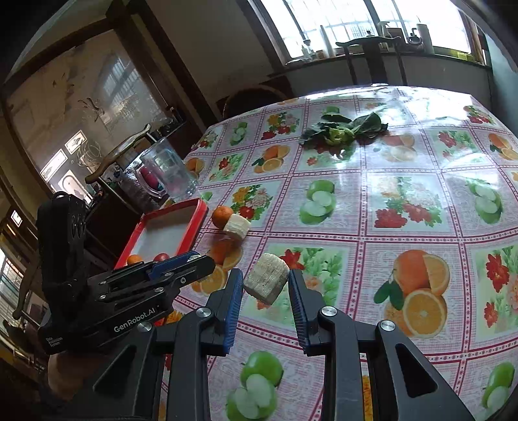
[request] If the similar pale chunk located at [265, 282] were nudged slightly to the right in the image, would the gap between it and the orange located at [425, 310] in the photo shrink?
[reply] Yes.
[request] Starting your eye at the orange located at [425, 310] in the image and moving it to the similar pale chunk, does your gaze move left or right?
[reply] Left.
